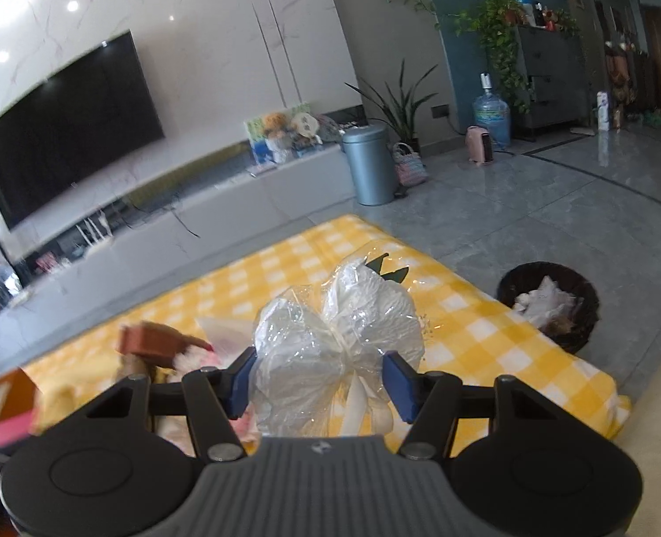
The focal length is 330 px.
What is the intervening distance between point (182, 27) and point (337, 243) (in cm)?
169.2

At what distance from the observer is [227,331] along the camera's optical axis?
13.33 inches

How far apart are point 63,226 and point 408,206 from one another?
2009 millimetres

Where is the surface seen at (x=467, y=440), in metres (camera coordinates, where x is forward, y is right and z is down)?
(0.234, 0.116, 0.144)

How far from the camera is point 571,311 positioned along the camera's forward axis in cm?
56.4

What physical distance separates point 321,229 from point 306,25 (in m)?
1.635

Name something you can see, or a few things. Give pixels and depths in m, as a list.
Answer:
- table (482, 334): 0.324 m
- grey bin (368, 165): 1.608 m
- black waste basket (548, 303): 0.585 m
- brown block (152, 343): 0.289 m

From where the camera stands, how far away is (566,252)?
3.280 ft

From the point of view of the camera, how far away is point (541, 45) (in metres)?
1.788

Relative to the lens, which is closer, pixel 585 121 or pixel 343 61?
pixel 343 61

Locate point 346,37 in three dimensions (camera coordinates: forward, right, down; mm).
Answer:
(1685, 105, -1437)

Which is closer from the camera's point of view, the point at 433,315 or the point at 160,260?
the point at 433,315

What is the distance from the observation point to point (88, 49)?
3.732ft

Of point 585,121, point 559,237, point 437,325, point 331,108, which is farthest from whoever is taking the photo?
point 585,121

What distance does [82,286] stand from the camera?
4.818 ft

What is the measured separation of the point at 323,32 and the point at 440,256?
4.883 feet

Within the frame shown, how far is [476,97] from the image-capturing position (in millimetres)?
2138

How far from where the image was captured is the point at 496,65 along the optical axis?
196.4 cm
